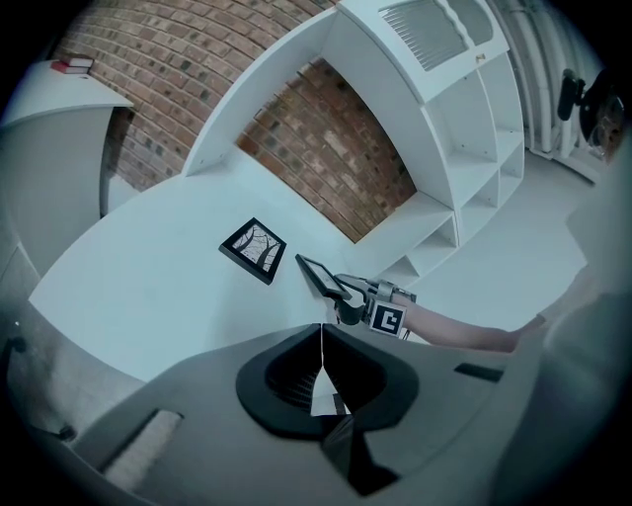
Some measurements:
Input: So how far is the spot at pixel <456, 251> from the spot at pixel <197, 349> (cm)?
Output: 99.2 cm
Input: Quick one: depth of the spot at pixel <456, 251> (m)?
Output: 0.614 m
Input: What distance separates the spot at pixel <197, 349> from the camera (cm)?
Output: 12.1 cm
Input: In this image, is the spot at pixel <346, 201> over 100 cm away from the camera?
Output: nope
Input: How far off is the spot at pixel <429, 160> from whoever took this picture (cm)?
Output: 37.1 cm
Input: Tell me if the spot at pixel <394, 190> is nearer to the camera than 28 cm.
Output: nope
